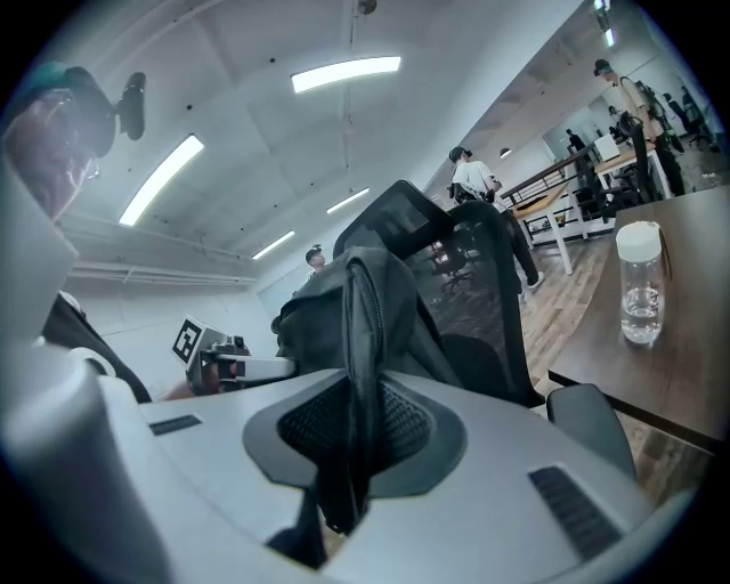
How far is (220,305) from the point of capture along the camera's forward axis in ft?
11.391

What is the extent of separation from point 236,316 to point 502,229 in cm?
513.3

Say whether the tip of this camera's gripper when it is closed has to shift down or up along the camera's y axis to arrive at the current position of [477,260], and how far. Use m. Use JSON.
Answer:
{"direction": "up", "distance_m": 0.113}

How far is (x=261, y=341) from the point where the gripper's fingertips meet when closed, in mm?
5282

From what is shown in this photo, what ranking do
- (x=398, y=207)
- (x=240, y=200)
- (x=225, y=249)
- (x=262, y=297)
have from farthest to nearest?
(x=262, y=297)
(x=225, y=249)
(x=240, y=200)
(x=398, y=207)

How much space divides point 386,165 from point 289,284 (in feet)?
14.962

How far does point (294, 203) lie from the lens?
4.214 metres

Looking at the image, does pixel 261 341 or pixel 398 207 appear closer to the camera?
pixel 398 207

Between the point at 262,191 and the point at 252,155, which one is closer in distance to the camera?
the point at 252,155

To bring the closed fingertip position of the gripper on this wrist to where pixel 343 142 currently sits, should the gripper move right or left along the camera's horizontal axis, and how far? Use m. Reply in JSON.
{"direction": "left", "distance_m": 0.452}

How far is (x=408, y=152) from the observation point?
331.1cm

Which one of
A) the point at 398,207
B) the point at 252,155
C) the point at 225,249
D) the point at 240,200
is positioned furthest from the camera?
the point at 225,249

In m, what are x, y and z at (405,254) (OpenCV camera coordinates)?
(0.106, -0.090, 0.436)

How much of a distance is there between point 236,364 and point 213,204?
13.307 ft

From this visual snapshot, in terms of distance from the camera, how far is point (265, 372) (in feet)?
0.552

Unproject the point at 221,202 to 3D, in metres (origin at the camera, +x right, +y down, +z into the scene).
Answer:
(-2.840, -1.732, 2.633)

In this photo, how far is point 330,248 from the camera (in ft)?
16.751

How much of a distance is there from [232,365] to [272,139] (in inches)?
140.34

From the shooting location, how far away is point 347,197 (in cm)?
402.4

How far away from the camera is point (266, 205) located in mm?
3662

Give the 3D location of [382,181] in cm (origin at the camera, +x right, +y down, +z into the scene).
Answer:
(57.2, -343.4, 496.9)

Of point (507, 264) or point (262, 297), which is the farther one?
point (262, 297)

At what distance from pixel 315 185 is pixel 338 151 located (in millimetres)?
1099

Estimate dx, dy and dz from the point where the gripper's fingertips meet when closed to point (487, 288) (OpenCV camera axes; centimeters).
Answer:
(26.4, -5.6, 21.0)

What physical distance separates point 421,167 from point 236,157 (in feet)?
12.199

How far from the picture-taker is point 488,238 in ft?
0.965

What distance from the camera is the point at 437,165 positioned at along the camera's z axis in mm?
2993
